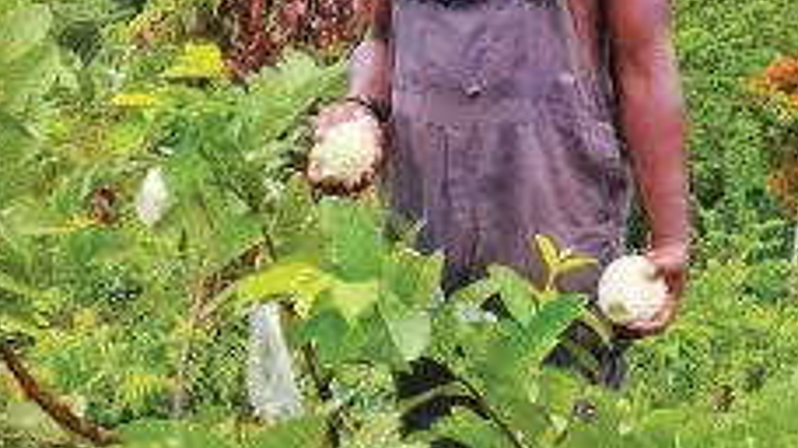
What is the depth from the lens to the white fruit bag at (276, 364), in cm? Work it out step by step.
Edges: (255, 305), (285, 420)
Physical span parallel to the image plane ≈ 13.2 cm
Span in pixels = √((285 - 255)² + (420 - 305)²) = 119 px
Focal length ≈ 1700 px
Depth = focal length · physical span / span in pixels = 1700 · 13.2 / 119 = 188.6 cm
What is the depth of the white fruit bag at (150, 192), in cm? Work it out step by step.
Edges: (162, 171), (138, 219)
Physical span parallel to the image plane ≈ 6.0 cm
Span in pixels = √((162 - 138)² + (219 - 171)²) = 54 px
Depth = focal length · physical span / span in pixels = 1700 · 6.0 / 54 = 188.9 cm
